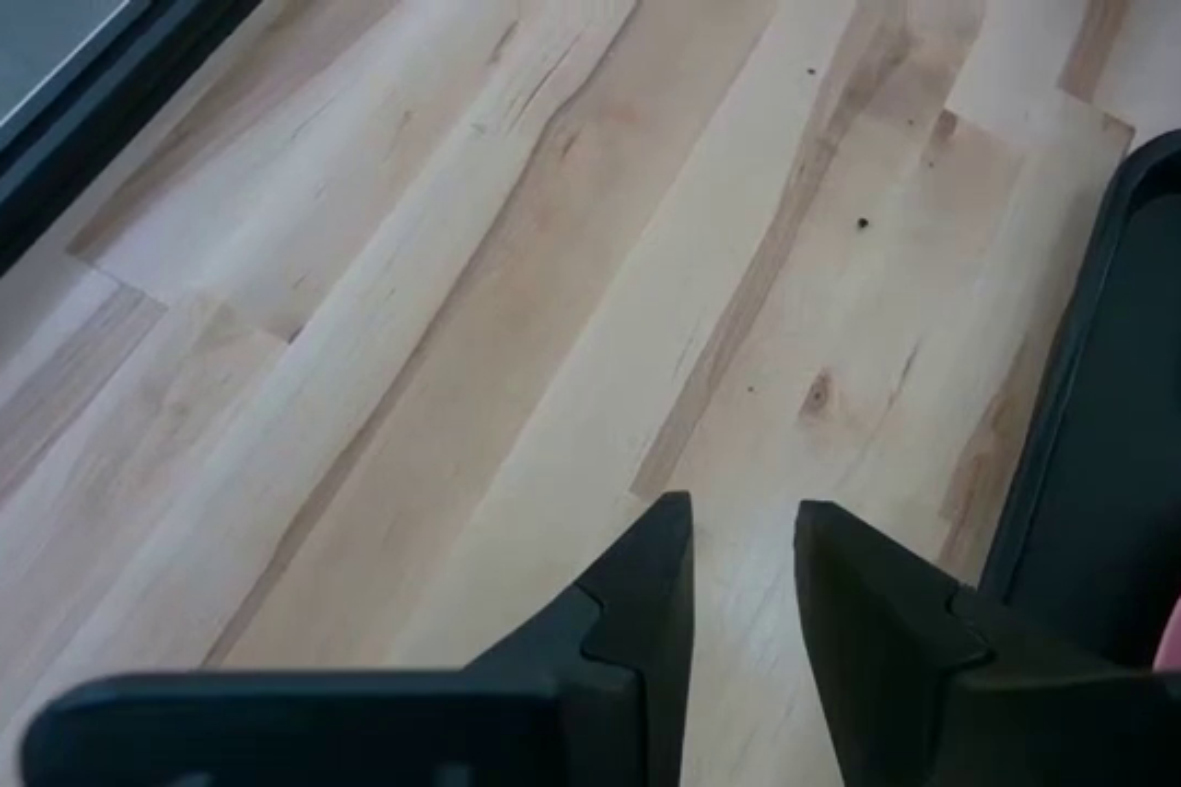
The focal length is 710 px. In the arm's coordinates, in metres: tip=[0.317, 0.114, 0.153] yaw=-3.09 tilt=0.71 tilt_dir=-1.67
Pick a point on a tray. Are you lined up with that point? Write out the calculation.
Tray: pixel (1081, 438)
Spot straight below the gripper: (657, 604)
Offset right in the image ≈ 0.172 m
Offset up in the image ≈ 0.067 m
Image right, in the arm's axes = (cos(yaw), sin(yaw)) = (cos(-3.09), sin(-3.09)) = (-0.999, -0.052)
Image up, in the arm's axes = (-sin(yaw), cos(yaw)) = (0.052, -0.999)
Move = offset right × image right + offset up × image up = 0.172 × (-0.999, -0.052) + 0.067 × (0.052, -0.999) = (-0.168, -0.076) m
Goal = tip + move = (0.317, 0.114) + (-0.168, -0.076) = (0.149, 0.038) m
Distance to move = √((-0.168)² + (-0.076)²) = 0.184 m
Lined up (within 0.02 m)? 0.184 ≥ 0.02, so no
